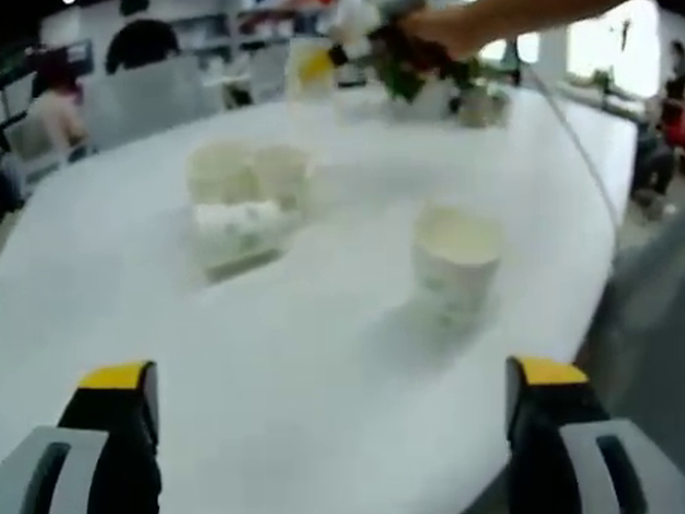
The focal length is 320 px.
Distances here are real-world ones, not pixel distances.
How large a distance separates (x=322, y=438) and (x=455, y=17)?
0.433 metres

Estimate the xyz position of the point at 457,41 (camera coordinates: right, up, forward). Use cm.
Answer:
(14.4, 25.2, 30.2)

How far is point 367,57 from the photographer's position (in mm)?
322

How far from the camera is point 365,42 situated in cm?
30.9

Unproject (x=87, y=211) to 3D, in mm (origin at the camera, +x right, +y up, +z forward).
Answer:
(-477, 74, 457)

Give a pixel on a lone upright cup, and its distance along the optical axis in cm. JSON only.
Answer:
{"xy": [458, 260], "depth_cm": 19.1}

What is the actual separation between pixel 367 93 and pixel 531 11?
1.029m

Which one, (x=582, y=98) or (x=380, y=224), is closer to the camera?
(x=380, y=224)

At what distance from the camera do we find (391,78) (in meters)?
0.725

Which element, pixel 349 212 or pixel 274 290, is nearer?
pixel 274 290

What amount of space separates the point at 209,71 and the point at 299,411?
5.317 metres

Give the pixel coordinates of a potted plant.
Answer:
[410, 69]

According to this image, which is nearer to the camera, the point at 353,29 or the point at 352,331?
the point at 352,331

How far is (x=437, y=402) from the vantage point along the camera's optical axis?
0.197 metres

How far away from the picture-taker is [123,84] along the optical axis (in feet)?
2.635

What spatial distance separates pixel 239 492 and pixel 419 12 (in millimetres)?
473

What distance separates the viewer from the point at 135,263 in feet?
1.081

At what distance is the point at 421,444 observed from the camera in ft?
0.570

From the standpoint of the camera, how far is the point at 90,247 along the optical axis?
359 millimetres

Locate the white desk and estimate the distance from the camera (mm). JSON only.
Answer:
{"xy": [305, 459], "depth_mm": 169}
